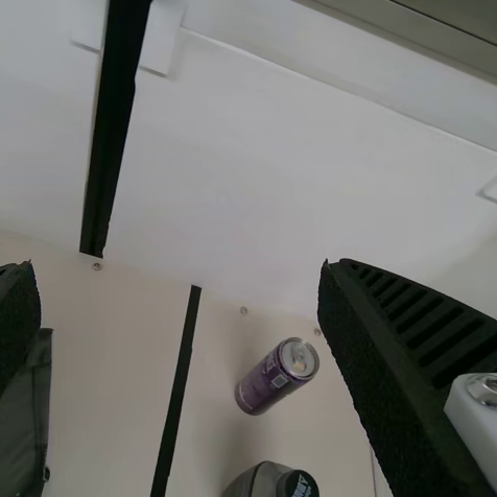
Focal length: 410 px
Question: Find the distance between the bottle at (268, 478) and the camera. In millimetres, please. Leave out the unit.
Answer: 428

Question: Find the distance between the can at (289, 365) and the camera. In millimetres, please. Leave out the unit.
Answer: 497

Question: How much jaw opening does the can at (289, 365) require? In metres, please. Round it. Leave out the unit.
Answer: 0.05

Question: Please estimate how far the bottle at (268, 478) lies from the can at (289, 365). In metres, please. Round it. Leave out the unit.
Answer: 0.13

